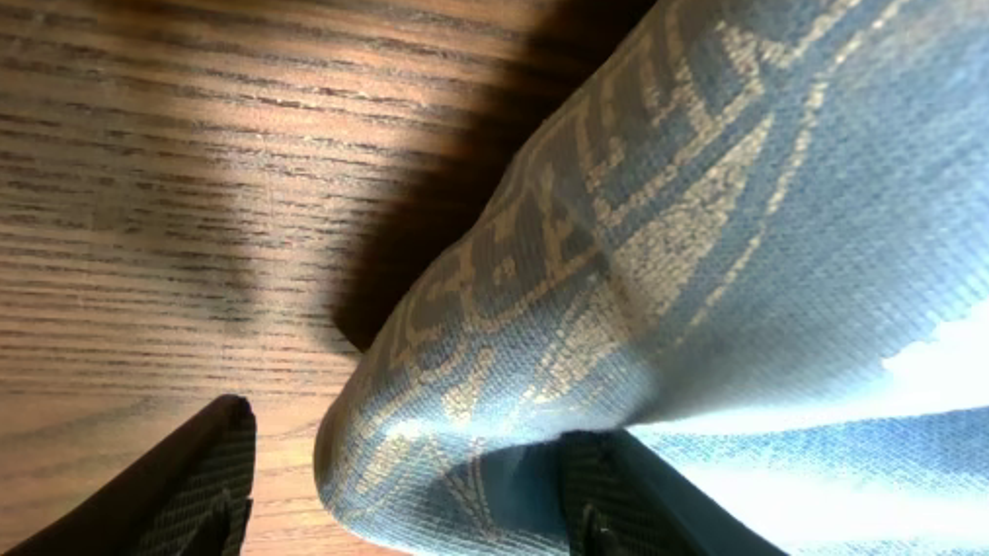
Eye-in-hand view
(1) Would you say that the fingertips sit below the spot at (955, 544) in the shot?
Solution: no
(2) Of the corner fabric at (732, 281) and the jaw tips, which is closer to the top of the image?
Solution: the corner fabric at (732, 281)
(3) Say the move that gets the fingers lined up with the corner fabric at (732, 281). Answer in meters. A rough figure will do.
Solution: 0.04 right, 0.03 up
